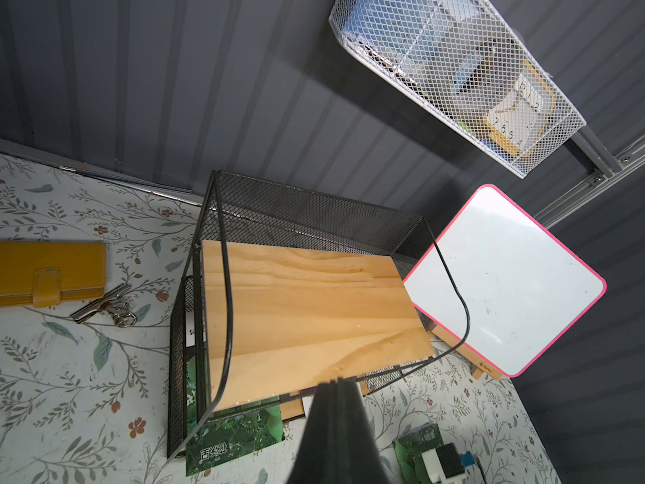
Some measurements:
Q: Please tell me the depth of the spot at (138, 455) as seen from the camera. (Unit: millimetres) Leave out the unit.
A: 295
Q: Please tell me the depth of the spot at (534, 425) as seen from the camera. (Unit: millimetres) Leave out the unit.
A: 696
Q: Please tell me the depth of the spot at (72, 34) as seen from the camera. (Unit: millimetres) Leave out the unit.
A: 350
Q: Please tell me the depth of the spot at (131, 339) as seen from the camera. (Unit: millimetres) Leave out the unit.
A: 350
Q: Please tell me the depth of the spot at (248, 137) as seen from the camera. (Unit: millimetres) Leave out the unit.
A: 482
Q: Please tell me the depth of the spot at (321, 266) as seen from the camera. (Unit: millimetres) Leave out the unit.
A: 345
